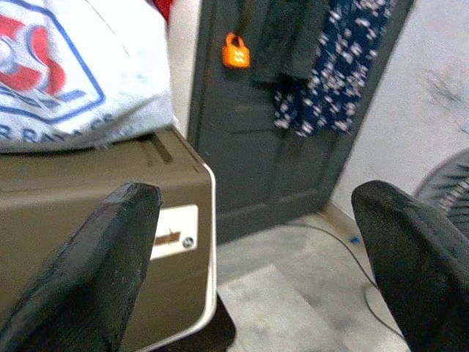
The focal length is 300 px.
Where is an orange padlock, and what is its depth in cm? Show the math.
Pixel: (235, 54)
Edges: (235, 34), (235, 67)
Apparent size = 67 - 34 = 33 px
Real size ≈ 7.8 cm
Distance from the camera = focal length · real size / apparent size = 300 · 7.8 / 33 = 70.9 cm
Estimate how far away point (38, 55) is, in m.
0.249
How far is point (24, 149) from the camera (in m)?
0.287
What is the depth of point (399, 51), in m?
1.103
